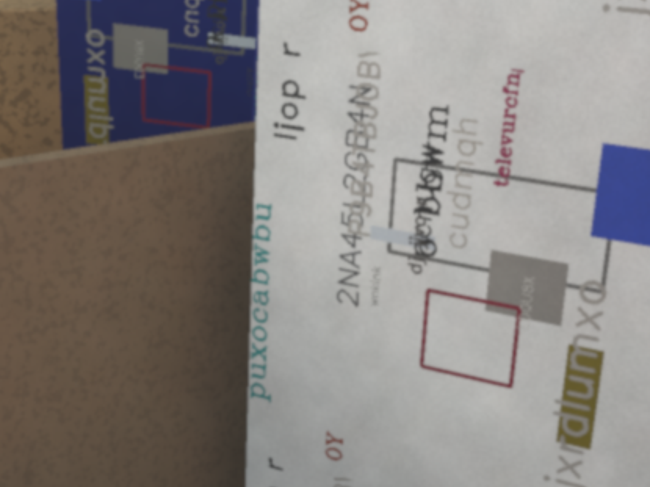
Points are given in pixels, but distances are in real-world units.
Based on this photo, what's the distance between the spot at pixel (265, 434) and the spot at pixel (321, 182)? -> 73 mm.
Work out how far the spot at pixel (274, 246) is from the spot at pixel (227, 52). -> 76 mm.
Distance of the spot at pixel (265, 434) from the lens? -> 289 mm.
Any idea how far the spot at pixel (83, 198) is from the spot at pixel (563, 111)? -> 113 mm.
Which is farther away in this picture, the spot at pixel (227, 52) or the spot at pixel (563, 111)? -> The spot at pixel (227, 52).
